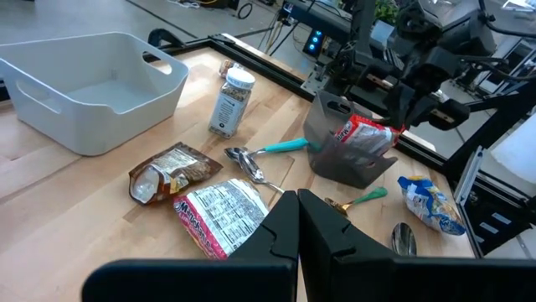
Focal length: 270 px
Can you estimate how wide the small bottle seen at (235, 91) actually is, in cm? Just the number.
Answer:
4.6
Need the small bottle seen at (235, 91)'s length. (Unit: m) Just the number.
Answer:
0.113
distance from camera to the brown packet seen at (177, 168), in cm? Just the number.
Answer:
35.0
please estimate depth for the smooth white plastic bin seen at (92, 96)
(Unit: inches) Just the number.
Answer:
16.1
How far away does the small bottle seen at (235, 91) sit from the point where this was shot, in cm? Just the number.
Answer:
41.1
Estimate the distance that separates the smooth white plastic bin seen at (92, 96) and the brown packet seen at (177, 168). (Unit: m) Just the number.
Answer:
0.194
